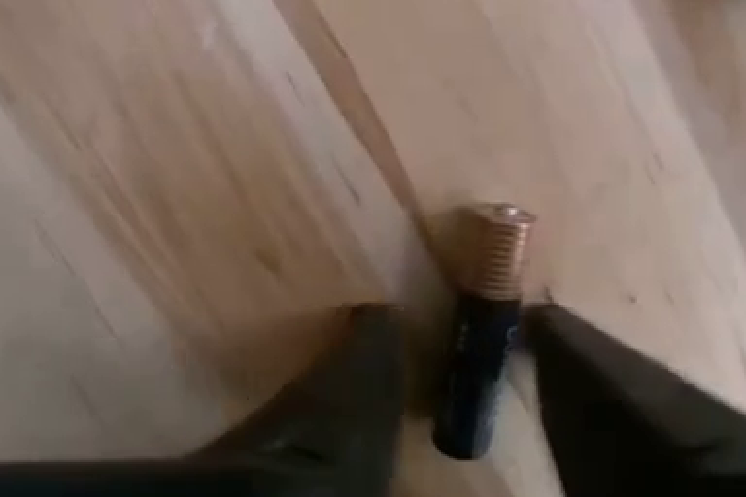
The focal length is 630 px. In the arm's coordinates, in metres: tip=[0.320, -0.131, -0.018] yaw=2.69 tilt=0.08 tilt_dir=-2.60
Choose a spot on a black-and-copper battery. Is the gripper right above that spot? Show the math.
Black-and-copper battery: at (488, 307)
Spot straight below the gripper: (474, 331)
Offset right in the image ≈ 0.001 m
Offset up in the image ≈ 0.009 m
Image right, in the arm's axes = (cos(yaw), sin(yaw)) = (cos(2.69), sin(2.69)) = (-0.900, 0.436)
Image up, in the arm's axes = (-sin(yaw), cos(yaw)) = (-0.436, -0.900)
Move = offset right · image right + offset up · image up = 0.001 · (-0.900, 0.436) + 0.009 · (-0.436, -0.900) = (-0.005, -0.008) m
Target = tip + move = (0.320, -0.131) + (-0.005, -0.008) = (0.315, -0.139) m
Distance to move = √((-0.005)² + (-0.008)²) = 0.009 m
Lined up (within 0.02 m)? 0.009 < 0.02, so yes
